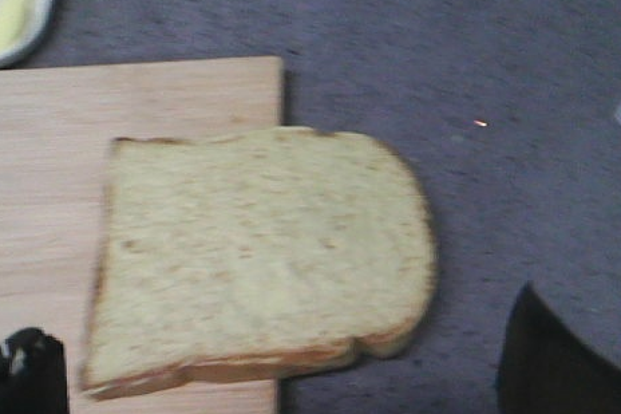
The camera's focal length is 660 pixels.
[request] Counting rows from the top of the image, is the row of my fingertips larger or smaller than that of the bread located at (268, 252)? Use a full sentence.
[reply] The row number is larger for the fingertips.
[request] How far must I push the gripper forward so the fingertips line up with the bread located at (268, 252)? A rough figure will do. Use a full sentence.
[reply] Projected onto the approach axis, the distance from the fingertips to the bread located at (268, 252) comes to 15 cm.
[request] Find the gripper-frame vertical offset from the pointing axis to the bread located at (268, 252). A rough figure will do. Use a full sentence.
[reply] For the arm to point straight at the bread located at (268, 252), its up/down shift in the gripper's frame is 5 cm down.
